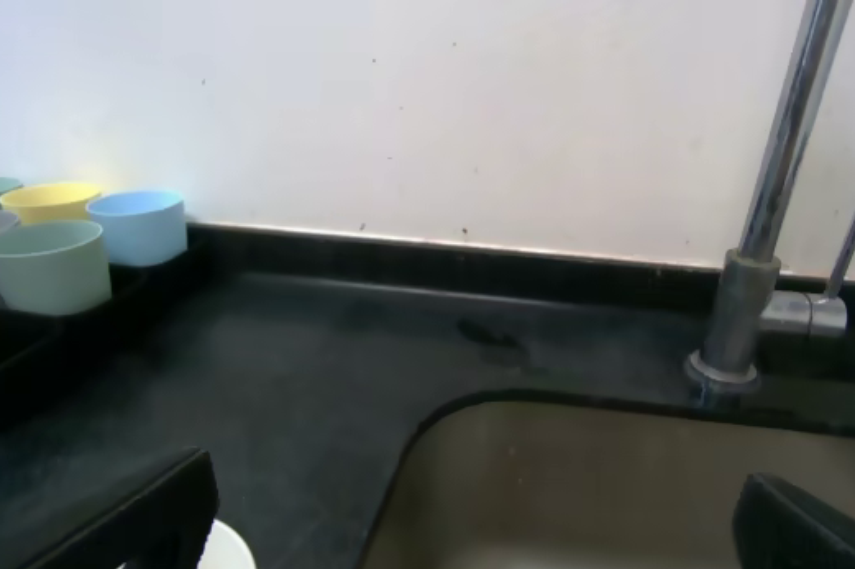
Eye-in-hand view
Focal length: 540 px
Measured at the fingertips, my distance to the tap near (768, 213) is 13.2 in.
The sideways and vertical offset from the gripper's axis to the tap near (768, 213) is 7.5 in to the right and 1.6 in down.
